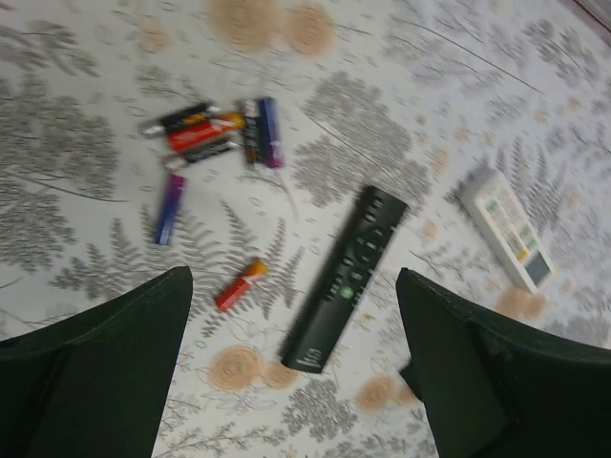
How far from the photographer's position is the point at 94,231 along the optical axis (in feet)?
0.709

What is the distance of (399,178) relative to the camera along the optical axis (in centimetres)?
28.5

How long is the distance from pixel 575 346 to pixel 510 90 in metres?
0.287

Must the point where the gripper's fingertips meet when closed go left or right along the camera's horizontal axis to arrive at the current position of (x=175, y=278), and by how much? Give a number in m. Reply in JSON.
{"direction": "left", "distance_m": 0.041}

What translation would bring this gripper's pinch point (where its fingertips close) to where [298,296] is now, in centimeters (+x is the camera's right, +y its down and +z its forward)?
(0.2, 3.0, 13.4)

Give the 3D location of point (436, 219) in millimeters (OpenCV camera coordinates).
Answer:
(116, -10, 311)

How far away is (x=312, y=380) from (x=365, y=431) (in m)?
0.098

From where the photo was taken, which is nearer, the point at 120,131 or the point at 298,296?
the point at 120,131

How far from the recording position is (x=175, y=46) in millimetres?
203

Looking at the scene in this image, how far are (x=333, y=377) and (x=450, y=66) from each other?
0.265 m

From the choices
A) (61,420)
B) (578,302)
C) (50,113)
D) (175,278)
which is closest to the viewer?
(61,420)

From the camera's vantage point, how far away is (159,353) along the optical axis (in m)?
0.116

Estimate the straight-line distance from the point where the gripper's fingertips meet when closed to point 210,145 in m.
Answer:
0.110

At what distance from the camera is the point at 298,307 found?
286 mm

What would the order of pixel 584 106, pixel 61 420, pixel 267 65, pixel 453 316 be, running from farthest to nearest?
pixel 584 106 > pixel 267 65 > pixel 453 316 > pixel 61 420

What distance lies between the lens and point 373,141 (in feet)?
0.875

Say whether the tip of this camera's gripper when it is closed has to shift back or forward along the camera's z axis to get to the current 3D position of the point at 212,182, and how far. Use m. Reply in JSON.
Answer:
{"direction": "forward", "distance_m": 0.084}

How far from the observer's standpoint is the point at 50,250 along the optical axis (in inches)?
8.29

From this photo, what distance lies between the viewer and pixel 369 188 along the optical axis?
0.270 meters

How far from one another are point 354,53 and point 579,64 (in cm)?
22.1

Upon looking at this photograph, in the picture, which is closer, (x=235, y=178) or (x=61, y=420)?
(x=61, y=420)

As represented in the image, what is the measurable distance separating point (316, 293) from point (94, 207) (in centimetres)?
15.9

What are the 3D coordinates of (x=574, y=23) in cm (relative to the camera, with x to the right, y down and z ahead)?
(22.6, -17.1, 30.3)

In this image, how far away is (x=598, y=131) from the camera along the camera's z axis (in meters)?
0.355

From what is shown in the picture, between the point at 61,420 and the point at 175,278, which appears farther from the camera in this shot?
the point at 175,278

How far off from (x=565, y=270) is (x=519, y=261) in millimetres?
113

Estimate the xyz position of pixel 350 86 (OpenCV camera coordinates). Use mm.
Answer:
(35, -97, 248)
